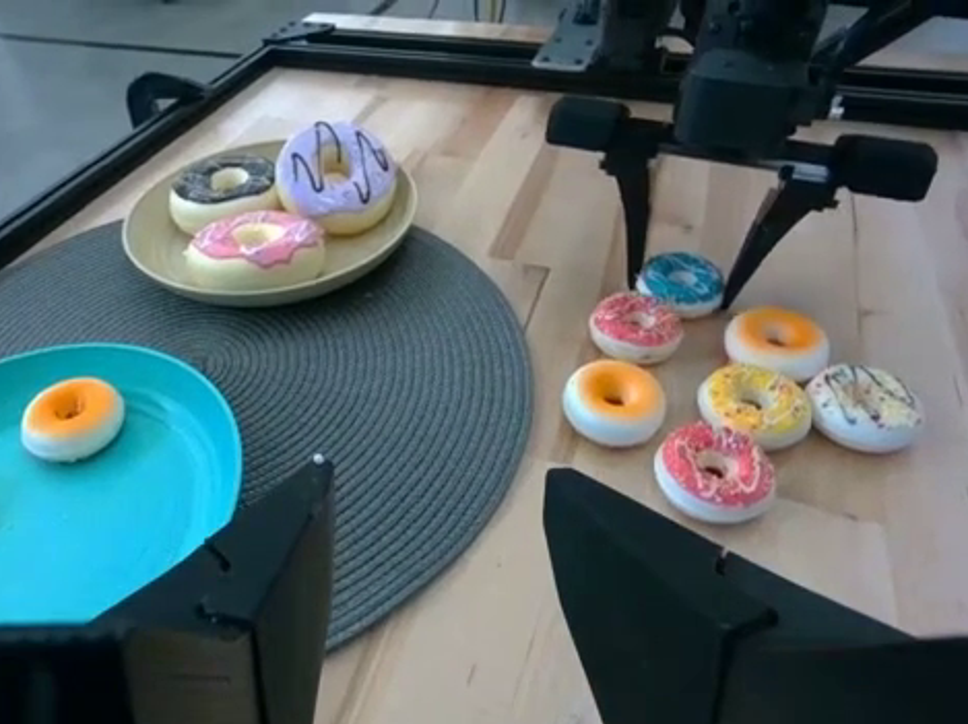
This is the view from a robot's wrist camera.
Input: Left or right: where is the teal plate at [67, 535] relative to the jaws?
Output: Left.
Input: Left or right: where is the beige plate at [155, 238] relative to the jaws?
Output: Left.
Input: Left or right: where is the blue donut at [682, 279] relative to the jaws?
Output: Right.
Input: Is the teal plate at [67, 535] still farther away than 380 mm along the line the tool tip is pointing? (yes/no)
Output: No.
